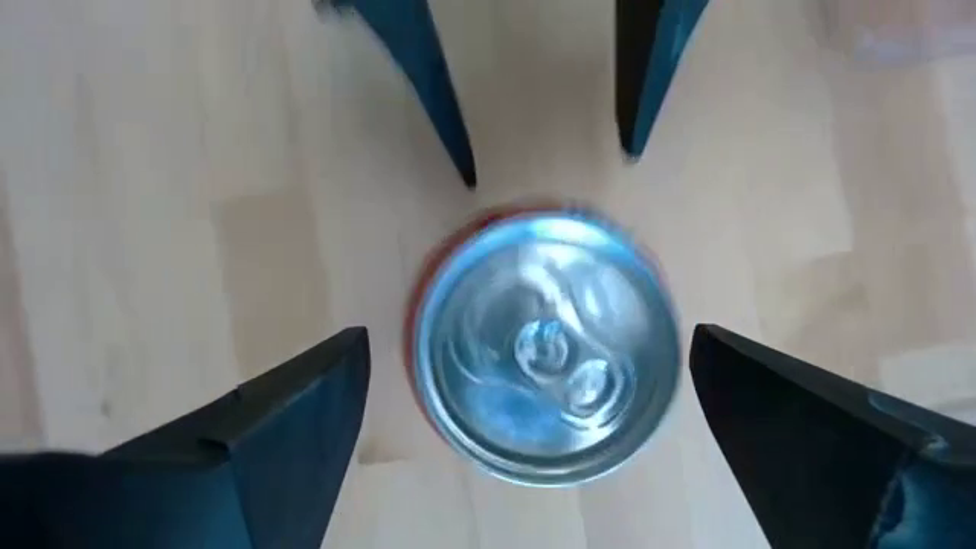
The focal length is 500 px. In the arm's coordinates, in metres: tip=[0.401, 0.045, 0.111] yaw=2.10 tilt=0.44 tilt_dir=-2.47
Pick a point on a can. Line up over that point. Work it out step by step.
Can: pixel (543, 340)
Going straight down, the gripper lands at: (536, 360)
Error right in the image ~ 0.002 m
Error up in the image ~ 0.005 m
Image right, in the arm's axes = (cos(yaw), sin(yaw)) = (cos(2.10), sin(2.10)) = (-0.505, 0.863)
Image up, in the arm's axes = (-sin(yaw), cos(yaw)) = (-0.863, -0.505)
Move = error right * image right + error up * image up = 0.002 * (-0.505, 0.863) + 0.005 * (-0.863, -0.505) = (-0.005, -0.001) m
Target = tip + move = (0.401, 0.045) + (-0.005, -0.001) = (0.396, 0.044) m
Distance to move = sqrt((-0.005)**2 + (-0.001)**2) = 0.005 m
Lined up already (within 0.02 m)? 0.005 < 0.02, so yes
